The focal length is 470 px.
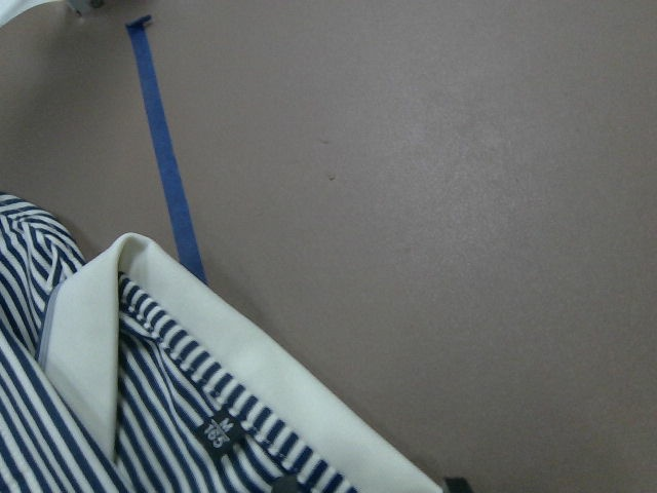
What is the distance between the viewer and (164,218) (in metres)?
0.233

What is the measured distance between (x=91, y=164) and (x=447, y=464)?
0.228 m

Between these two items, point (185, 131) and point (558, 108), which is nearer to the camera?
point (558, 108)

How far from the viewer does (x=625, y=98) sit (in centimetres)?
20.8

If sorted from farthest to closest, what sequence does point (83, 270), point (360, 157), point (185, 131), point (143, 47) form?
1. point (143, 47)
2. point (185, 131)
3. point (360, 157)
4. point (83, 270)

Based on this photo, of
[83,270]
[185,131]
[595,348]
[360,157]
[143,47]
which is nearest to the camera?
[595,348]

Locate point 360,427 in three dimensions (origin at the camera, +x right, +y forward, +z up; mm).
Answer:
(11, 165, -63)

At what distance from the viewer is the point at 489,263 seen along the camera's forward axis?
0.624 ft

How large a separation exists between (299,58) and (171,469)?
0.207 meters

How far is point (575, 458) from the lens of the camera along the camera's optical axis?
157 millimetres

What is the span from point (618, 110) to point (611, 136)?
0.014m

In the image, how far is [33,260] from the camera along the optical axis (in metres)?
0.220

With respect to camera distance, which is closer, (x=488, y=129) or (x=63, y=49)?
(x=488, y=129)

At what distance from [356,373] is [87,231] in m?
0.155

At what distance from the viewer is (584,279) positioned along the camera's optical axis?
0.590 feet

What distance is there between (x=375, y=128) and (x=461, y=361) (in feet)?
0.378

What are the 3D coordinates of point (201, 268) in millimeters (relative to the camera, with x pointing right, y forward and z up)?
(-58, 216, -11)

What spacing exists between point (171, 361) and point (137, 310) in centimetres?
2.7

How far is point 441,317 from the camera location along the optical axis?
18.5 centimetres

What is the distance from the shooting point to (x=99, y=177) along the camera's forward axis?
0.253 m

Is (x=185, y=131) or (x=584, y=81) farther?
(x=185, y=131)

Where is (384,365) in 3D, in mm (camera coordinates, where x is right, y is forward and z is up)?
(21, 182, -46)

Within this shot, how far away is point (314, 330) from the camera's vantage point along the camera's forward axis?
0.193 metres
